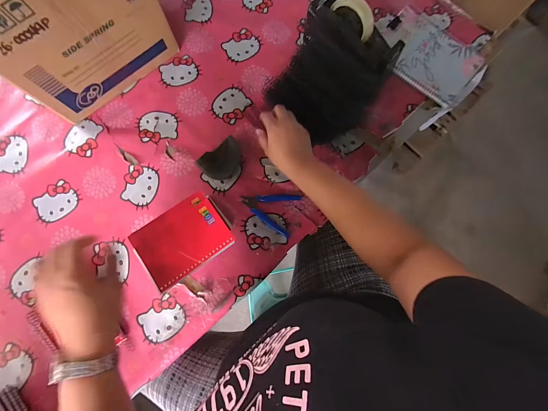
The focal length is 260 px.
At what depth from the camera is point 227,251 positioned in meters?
0.50

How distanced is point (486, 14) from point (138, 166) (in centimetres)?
111.7

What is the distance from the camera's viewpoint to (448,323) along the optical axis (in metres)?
0.23

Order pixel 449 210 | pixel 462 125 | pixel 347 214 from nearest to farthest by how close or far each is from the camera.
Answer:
pixel 347 214 → pixel 449 210 → pixel 462 125

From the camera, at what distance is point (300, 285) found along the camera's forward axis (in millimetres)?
537

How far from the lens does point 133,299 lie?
480 millimetres

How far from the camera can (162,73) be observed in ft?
1.85

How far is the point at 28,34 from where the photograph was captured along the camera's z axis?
1.212 ft

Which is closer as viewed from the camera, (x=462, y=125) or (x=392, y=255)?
(x=392, y=255)

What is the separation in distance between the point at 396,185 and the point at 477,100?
0.55 meters

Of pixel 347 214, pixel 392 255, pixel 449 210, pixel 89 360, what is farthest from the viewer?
pixel 449 210

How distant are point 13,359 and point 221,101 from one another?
2.026ft

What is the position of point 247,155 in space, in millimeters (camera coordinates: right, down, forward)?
(-55, -106, 536)

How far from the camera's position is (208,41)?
58.2 centimetres

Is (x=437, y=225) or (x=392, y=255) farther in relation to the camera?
(x=437, y=225)

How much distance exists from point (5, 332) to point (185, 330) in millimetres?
321

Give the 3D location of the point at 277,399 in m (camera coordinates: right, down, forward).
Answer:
(0.003, 0.163, 0.216)

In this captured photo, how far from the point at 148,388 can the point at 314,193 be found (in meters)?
0.50

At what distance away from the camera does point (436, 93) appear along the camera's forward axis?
555 millimetres

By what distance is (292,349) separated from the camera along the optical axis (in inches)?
9.55

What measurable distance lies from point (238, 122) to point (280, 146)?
0.17 m

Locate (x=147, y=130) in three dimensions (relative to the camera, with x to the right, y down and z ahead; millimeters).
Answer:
(-267, -160, 539)

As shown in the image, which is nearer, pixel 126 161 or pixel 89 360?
pixel 89 360
